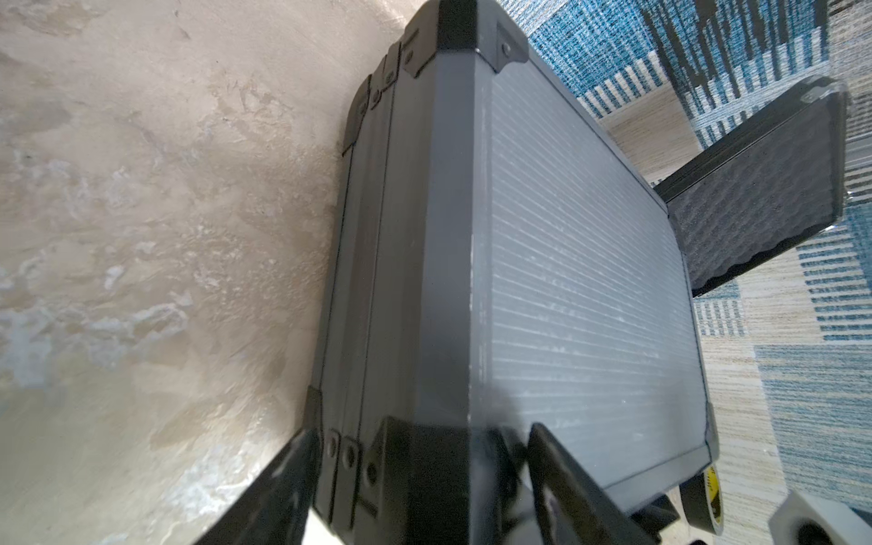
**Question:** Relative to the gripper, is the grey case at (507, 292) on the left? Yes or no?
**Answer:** no

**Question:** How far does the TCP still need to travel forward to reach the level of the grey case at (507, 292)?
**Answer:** about 2.3 cm

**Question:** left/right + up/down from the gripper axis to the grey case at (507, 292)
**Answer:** right 2.8 cm / up 3.5 cm

